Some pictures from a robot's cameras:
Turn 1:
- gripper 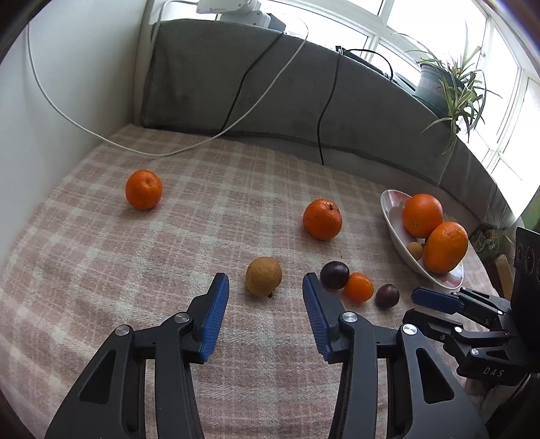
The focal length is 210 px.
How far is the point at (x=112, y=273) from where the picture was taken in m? 0.120 metres.
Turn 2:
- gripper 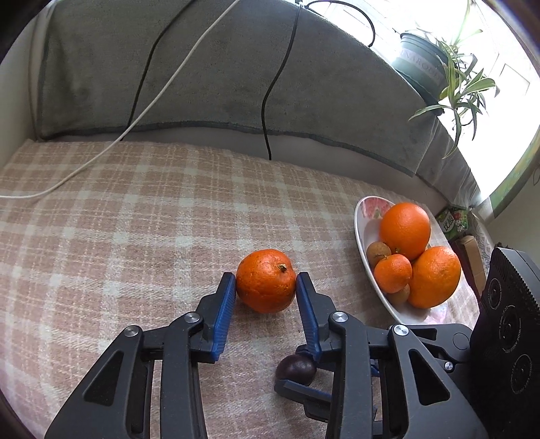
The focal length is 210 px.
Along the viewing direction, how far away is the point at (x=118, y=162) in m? 0.157 metres.
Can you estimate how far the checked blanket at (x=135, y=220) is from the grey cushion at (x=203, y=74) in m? 0.166 metres.
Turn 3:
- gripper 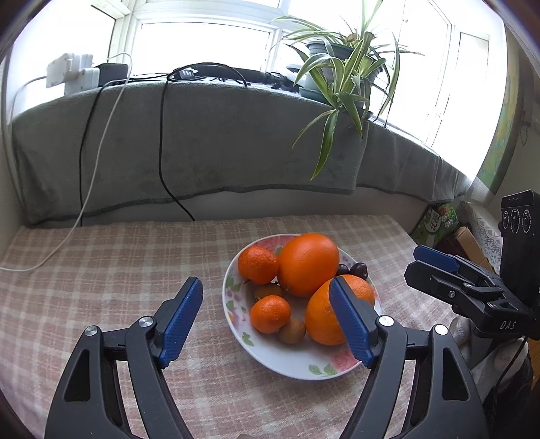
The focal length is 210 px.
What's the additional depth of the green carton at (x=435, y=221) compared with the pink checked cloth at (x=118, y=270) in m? 0.402 metres.
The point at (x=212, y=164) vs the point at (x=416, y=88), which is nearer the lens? The point at (x=212, y=164).
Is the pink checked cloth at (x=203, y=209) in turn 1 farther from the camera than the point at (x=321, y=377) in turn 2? Yes.
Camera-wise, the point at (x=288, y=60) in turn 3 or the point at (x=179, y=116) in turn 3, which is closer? The point at (x=179, y=116) in turn 3.
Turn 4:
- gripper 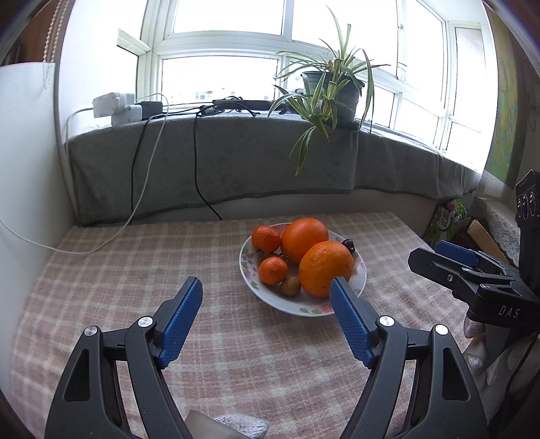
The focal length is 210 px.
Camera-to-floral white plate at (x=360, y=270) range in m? 0.269 metres.
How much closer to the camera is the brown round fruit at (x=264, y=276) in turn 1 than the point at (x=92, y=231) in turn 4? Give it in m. 0.184 metres.
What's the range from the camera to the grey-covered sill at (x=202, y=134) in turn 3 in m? 0.257 metres.
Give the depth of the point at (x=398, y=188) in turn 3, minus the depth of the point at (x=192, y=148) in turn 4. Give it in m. 0.122 metres.
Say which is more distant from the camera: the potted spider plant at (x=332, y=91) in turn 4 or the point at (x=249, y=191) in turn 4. The point at (x=249, y=191) in turn 4.
